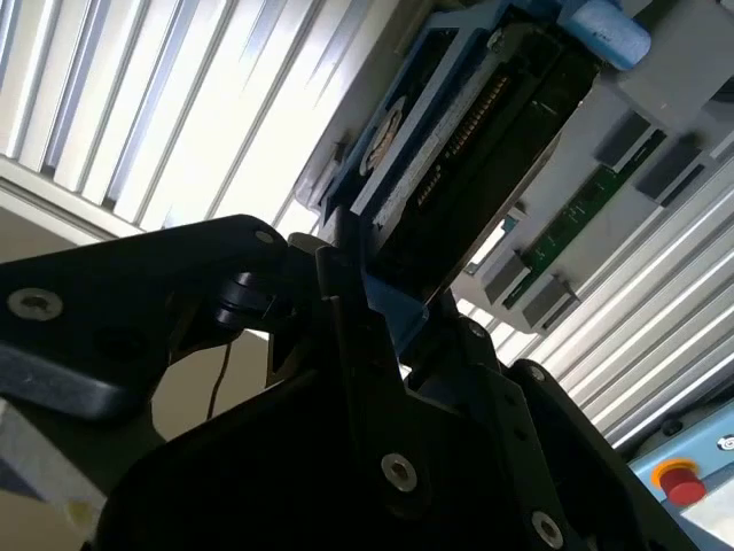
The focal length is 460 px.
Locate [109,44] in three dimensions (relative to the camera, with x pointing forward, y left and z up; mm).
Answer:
(256, 146, 131)

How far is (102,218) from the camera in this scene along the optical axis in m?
0.31

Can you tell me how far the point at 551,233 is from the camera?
0.962 ft

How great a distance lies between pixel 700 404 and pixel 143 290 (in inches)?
18.03

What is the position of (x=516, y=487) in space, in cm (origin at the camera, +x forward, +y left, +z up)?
(7.1, -2.4, -3.3)

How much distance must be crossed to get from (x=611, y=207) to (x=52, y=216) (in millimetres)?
372

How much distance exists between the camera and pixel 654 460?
372 millimetres

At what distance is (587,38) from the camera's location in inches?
4.24

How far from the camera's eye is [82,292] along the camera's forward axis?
0.237ft

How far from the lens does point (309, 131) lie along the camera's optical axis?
10.93 inches

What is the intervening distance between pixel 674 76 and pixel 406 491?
0.463 feet

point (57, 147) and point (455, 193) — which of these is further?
point (57, 147)

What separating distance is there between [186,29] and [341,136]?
0.340 feet

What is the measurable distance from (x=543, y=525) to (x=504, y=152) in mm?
87

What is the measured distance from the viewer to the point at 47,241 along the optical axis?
1.034 feet

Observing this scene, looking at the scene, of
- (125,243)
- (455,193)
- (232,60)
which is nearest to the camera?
(125,243)

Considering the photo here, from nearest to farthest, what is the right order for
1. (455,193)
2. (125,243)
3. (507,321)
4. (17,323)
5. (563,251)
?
(17,323) < (125,243) < (455,193) < (563,251) < (507,321)

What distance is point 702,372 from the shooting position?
369 mm

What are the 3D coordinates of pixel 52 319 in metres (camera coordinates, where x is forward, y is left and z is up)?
(0.065, 0.046, -0.007)

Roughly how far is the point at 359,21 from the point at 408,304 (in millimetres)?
194

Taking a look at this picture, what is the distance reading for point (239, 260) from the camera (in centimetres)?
9.9

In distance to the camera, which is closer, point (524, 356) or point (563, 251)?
point (563, 251)

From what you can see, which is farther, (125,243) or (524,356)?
(524,356)
